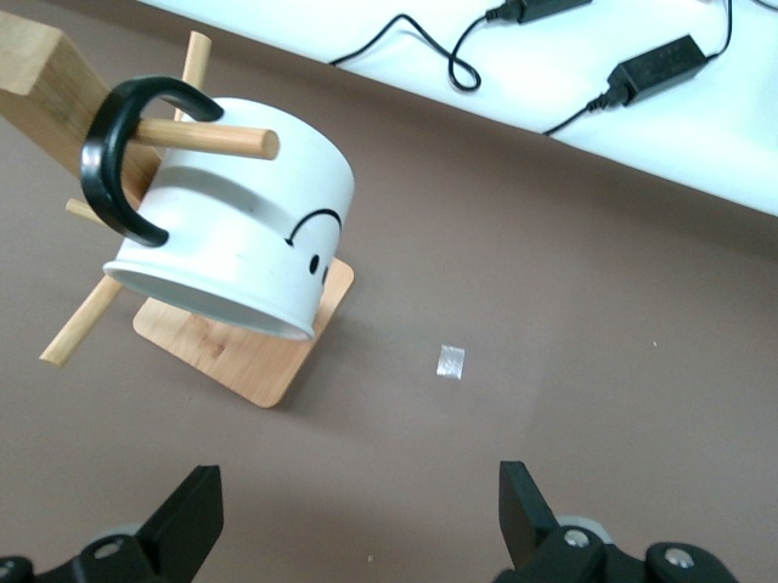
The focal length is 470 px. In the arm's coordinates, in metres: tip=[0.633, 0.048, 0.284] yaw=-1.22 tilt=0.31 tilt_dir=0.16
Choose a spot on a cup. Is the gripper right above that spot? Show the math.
Cup: at (230, 231)
Spot straight below the gripper: (365, 427)
Offset right in the picture ~ -0.053 m
Offset up in the picture ~ 0.092 m
Picture right, in the arm's axes = (cos(yaw), sin(yaw)) = (cos(-1.22), sin(-1.22)) = (0.344, -0.939)
Picture up, in the arm's axes = (-sin(yaw), cos(yaw)) = (0.939, 0.344)
Move = offset right * picture right + offset up * picture up = -0.053 * (0.344, -0.939) + 0.092 * (0.939, 0.344) = (0.068, 0.081) m
New position = tip + move = (0.633, 0.048) + (0.068, 0.081) = (0.701, 0.129) m
Distance to move = sqrt(0.068**2 + 0.081**2) = 0.106 m
Lined up (within 0.02 m)? 0.106 >= 0.02, so no
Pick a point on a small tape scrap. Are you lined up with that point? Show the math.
Small tape scrap: at (451, 361)
Spot straight below the gripper: (365, 427)
Offset right in the picture ~ 0.086 m
Offset up in the picture ~ 0.062 m
Picture right, in the arm's axes = (cos(yaw), sin(yaw)) = (cos(-1.22), sin(-1.22)) = (0.344, -0.939)
Picture up, in the arm's axes = (-sin(yaw), cos(yaw)) = (0.939, 0.344)
Move = offset right * picture right + offset up * picture up = 0.086 * (0.344, -0.939) + 0.062 * (0.939, 0.344) = (0.088, -0.059) m
New position = tip + move = (0.633, 0.048) + (0.088, -0.059) = (0.721, -0.011) m
Distance to move = sqrt(0.088**2 + (-0.059)**2) = 0.106 m
Lined up (within 0.02 m)? 0.106 >= 0.02, so no
